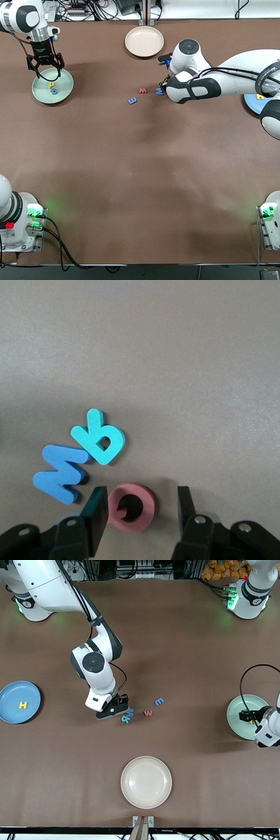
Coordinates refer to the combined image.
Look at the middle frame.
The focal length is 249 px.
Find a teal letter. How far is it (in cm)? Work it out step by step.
Pixel: (100, 438)
Edge pixels: (87, 425), (117, 454)
Size in the image = √((117 - 87)² + (454 - 425)²) = 42 px
Real size ≈ 2.9 cm
Depth = focal length × real size / size in the image = 249 × 2.9 / 42 = 17.2 cm
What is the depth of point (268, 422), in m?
0.173
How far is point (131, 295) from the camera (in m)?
0.181
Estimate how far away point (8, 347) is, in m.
0.182
